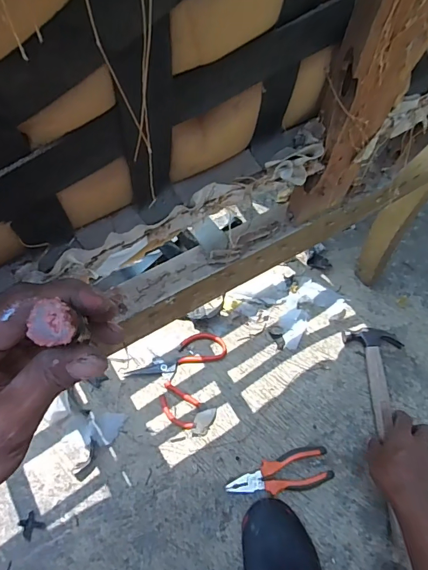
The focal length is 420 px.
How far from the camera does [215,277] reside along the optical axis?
0.401m

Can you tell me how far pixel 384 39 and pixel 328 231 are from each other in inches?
9.28

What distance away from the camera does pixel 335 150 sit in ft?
1.079

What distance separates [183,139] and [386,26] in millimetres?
129

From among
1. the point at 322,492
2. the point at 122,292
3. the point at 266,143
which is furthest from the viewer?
the point at 322,492

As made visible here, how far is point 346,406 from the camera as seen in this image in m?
0.682

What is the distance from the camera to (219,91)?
0.771 feet

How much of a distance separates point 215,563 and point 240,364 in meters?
0.285

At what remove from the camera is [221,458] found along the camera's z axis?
64.2 cm

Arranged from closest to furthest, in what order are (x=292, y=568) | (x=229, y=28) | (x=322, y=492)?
(x=229, y=28)
(x=292, y=568)
(x=322, y=492)

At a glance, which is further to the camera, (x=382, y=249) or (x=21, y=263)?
(x=382, y=249)

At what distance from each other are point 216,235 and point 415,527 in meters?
0.405

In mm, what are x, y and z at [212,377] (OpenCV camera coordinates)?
(-3, 153, 696)

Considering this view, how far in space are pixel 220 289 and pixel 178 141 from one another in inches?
7.74

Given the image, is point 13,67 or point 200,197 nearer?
point 13,67

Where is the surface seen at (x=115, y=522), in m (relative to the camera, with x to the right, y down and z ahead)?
(-0.141, 0.339, 0.600)

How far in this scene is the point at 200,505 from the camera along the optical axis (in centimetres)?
61.6

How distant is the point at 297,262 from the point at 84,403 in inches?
17.57

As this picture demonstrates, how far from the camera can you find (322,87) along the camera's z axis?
284 mm

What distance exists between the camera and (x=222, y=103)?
0.245 m

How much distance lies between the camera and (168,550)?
23.17 inches

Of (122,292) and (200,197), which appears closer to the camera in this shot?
(200,197)

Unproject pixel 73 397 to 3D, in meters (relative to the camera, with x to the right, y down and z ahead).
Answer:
(-0.221, 0.177, 0.662)
